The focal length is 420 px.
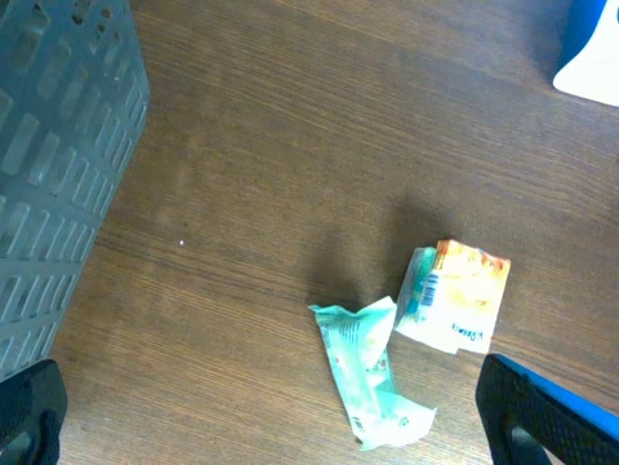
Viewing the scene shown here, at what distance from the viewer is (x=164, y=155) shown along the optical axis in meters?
0.36

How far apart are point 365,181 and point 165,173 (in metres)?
0.18

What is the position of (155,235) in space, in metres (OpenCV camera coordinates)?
(-0.134, 0.003, 0.354)

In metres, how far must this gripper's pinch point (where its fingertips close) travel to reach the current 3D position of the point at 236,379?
0.27

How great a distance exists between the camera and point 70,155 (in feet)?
0.73

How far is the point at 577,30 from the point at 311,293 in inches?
13.78

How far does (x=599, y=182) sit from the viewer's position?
418 mm

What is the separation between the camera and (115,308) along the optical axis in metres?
0.34

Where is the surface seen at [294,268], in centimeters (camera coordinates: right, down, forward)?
(-1.4, 3.1, 36.7)

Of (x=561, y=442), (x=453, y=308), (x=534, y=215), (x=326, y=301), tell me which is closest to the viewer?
(x=561, y=442)

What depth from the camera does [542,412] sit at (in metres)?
0.08

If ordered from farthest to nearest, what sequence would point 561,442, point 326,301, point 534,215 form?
point 534,215
point 326,301
point 561,442

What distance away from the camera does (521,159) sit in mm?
411

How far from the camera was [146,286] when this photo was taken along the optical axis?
0.35m

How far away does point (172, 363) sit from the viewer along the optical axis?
0.34 meters

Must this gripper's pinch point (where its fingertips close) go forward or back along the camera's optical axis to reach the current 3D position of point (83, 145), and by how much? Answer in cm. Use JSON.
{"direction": "forward", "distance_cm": 14.3}

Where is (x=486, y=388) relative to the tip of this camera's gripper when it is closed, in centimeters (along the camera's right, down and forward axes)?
(4.8, 0.1, 0.1)

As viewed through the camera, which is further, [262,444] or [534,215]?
[534,215]

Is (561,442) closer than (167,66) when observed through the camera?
Yes

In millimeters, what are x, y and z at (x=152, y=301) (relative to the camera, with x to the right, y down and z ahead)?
(-133, 59, 346)

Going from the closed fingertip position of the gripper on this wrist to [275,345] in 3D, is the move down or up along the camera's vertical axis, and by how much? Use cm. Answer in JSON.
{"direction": "down", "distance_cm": 6.2}

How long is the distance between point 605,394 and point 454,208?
210mm

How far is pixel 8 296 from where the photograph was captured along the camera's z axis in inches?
8.27

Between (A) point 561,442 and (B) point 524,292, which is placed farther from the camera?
(B) point 524,292

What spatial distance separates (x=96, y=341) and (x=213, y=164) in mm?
181

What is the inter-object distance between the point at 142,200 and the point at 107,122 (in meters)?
0.10

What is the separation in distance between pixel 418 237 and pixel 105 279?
0.28 m
